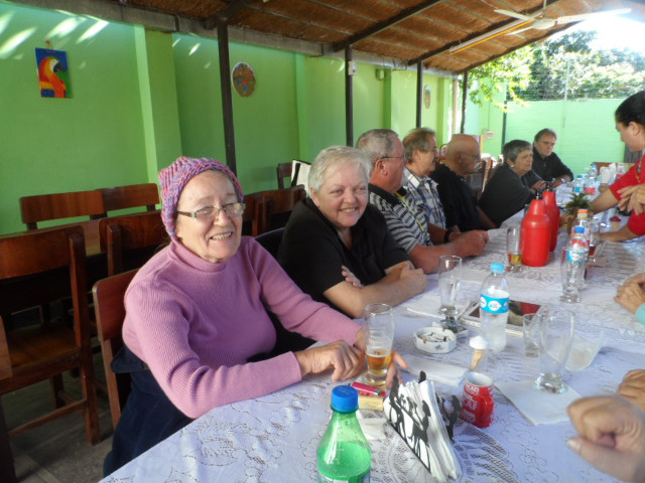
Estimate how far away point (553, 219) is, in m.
1.74
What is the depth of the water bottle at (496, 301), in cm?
100.2
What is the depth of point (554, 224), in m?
1.74
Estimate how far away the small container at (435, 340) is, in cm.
105.9
